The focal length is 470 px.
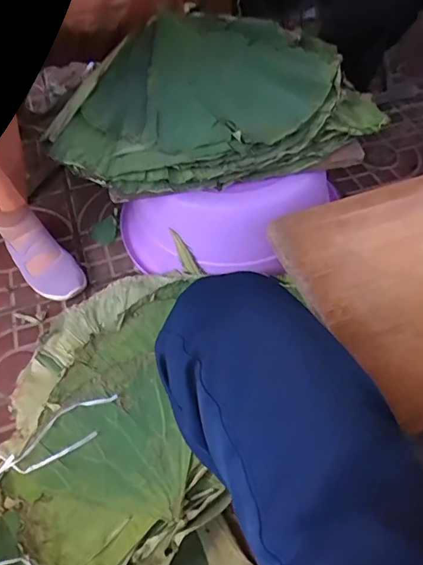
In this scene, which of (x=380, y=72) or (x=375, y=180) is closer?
(x=375, y=180)

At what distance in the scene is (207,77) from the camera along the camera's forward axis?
0.858m

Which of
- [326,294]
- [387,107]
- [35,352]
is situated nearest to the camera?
[326,294]

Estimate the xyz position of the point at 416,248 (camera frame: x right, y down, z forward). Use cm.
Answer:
(27.1, -4.5, 62.5)

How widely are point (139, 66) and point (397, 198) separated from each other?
508 mm

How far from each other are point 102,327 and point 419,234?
0.544 m

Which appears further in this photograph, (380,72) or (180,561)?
(380,72)

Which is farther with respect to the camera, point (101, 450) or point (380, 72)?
point (380, 72)

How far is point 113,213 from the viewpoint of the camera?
3.536 ft

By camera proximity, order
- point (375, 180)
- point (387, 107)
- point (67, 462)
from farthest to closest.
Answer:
point (387, 107) → point (375, 180) → point (67, 462)

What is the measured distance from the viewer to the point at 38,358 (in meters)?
0.863

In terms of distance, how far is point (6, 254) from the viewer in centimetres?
104.2

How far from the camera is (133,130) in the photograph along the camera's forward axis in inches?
31.58

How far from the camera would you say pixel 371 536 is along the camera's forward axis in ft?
0.886

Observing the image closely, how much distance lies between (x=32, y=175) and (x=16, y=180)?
0.422m

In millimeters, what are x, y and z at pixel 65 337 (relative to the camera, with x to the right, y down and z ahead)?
(-270, 103, 872)

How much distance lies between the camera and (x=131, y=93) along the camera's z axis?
825 millimetres

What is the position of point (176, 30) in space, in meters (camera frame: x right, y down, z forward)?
(-0.066, -0.474, 0.884)

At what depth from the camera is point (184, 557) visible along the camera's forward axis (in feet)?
2.119

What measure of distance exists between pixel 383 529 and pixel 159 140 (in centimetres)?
67.0

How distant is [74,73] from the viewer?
1.521 metres

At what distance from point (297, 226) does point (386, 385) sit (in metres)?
0.240

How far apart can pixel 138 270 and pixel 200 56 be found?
43.2cm
